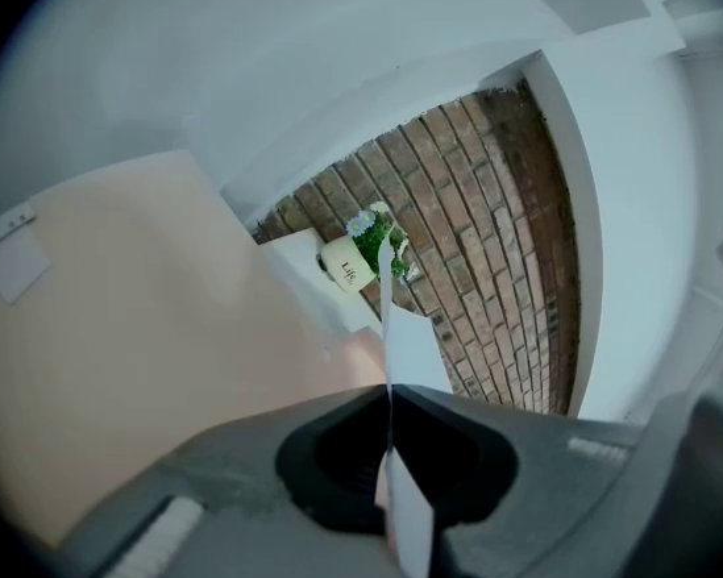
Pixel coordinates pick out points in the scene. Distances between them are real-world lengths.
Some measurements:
Work out how far the spot at pixel (x=358, y=99) is from the spot at pixel (x=535, y=157).
About 496 millimeters.

How far is the spot at pixel (x=551, y=402) from where the picture was taken?
I'd say 783 millimeters.

How far into the scene is the spot at pixel (x=225, y=169), counting from the camera?
Its depth is about 240 millimeters.

Along the camera's optical axis, how much farther is the spot at pixel (x=383, y=105) than the spot at pixel (x=358, y=99)?
Depth difference is 49 millimeters.

